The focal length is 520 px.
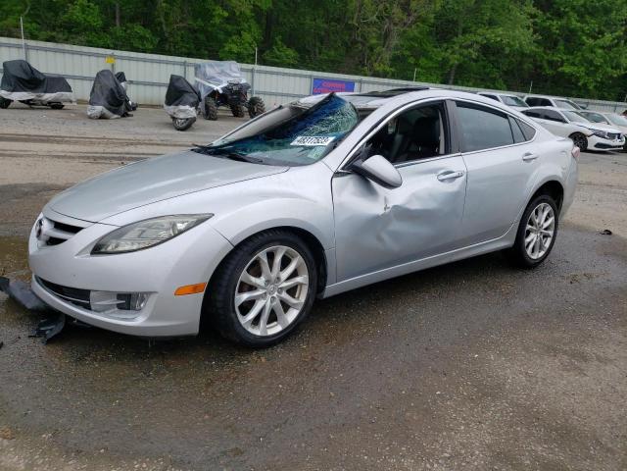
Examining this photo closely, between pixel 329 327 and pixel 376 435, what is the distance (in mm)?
1115

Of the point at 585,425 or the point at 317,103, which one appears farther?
the point at 317,103

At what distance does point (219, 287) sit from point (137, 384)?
25.5 inches

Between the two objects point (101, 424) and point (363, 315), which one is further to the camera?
point (363, 315)

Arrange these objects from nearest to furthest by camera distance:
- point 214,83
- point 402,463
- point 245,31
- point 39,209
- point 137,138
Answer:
1. point 402,463
2. point 39,209
3. point 137,138
4. point 214,83
5. point 245,31

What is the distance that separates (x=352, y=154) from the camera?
338 centimetres

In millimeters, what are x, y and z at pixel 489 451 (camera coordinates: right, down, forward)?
(799, 981, 2373)

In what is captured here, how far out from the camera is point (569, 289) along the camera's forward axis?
14.6 ft

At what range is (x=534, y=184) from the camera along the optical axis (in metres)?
4.47

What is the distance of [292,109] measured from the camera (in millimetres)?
4199

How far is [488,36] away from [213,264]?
37.0 metres

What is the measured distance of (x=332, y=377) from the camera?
2.89 meters

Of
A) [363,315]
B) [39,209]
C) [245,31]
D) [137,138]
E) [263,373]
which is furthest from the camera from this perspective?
[245,31]

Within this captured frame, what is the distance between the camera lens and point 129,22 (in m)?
31.9

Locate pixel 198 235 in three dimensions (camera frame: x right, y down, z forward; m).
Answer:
(-0.60, 0.00, 2.73)

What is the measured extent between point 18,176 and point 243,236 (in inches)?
234

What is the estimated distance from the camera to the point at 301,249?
3113 mm

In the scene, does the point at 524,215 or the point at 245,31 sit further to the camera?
the point at 245,31

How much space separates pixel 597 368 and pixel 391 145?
1975mm

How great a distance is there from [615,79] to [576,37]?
581 centimetres

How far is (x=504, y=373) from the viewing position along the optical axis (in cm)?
305

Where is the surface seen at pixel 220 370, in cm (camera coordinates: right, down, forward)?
(-51, 74, 288)

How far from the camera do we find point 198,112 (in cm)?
2000
